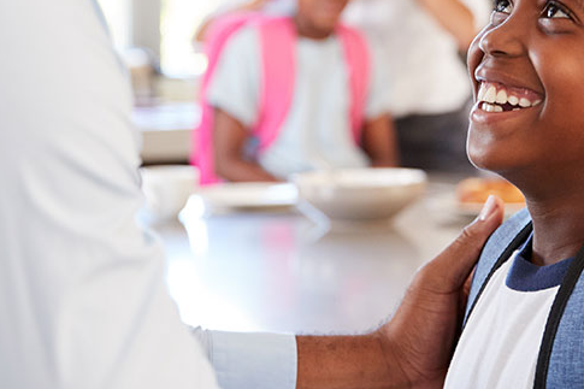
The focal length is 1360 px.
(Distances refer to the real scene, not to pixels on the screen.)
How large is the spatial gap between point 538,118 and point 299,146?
201 centimetres

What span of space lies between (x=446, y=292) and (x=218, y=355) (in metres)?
0.19

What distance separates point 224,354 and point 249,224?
927 millimetres

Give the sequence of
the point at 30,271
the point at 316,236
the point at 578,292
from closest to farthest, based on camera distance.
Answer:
1. the point at 30,271
2. the point at 578,292
3. the point at 316,236

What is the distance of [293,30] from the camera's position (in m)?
3.08

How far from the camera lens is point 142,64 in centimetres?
456

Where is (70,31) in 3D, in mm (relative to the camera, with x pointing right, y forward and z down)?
(-119, 735, -87)

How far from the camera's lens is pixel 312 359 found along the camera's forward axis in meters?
1.13

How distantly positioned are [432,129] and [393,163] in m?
0.24

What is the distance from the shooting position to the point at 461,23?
127 inches

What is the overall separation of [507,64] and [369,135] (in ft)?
6.88

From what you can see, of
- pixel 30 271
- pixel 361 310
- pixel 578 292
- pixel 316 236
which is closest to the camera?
pixel 30 271

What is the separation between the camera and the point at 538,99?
100cm

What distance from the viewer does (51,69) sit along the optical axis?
71 centimetres

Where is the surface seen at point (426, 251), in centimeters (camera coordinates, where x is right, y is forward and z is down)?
(18, 177, 7)

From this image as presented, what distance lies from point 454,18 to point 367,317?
1952mm

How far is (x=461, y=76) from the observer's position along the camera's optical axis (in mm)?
3331

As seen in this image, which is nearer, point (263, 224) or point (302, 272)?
point (302, 272)

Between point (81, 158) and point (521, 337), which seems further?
point (521, 337)

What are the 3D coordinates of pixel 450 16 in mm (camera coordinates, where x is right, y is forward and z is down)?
(380, 3215, -425)

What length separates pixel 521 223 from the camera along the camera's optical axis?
1116 mm

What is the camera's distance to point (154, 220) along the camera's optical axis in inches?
79.8

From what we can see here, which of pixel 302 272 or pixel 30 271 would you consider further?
pixel 302 272
